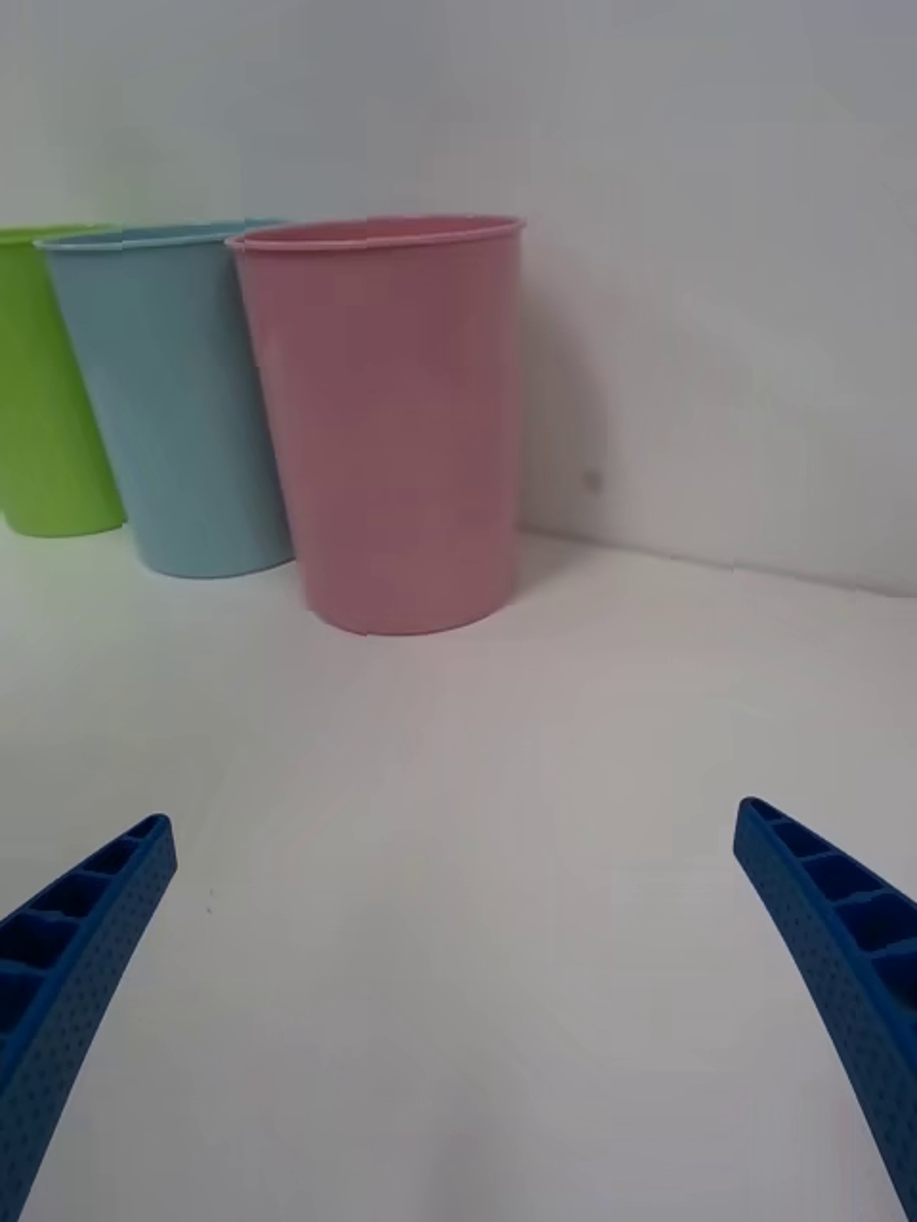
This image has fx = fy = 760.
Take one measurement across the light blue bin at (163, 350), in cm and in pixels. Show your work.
True size ≈ 26.1 cm
Edge pixels: (145, 227), (184, 576)
Size in the image = sqrt((184 - 145)^2 + (576 - 227)^2) = 351 px
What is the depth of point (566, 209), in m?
0.46
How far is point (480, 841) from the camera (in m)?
0.32
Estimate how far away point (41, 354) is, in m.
0.54
